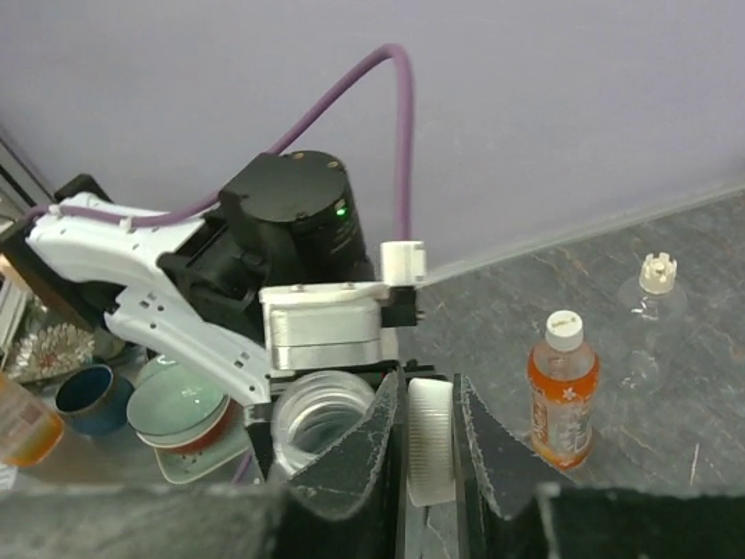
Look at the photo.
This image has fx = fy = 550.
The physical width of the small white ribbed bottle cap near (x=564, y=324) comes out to 29 millimeters.
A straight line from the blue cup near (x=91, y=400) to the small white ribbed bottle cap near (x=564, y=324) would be 637 millimeters long.
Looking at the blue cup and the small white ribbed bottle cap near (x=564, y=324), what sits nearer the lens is the small white ribbed bottle cap.
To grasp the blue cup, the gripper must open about 84 millimeters.
